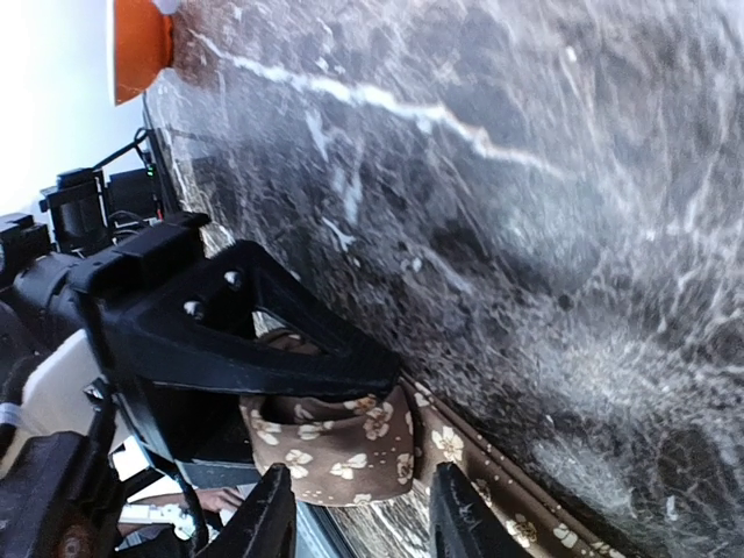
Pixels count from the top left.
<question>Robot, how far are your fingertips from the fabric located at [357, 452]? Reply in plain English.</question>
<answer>The fabric located at [357, 452] sits 0.013 m from the gripper's fingertips.</answer>
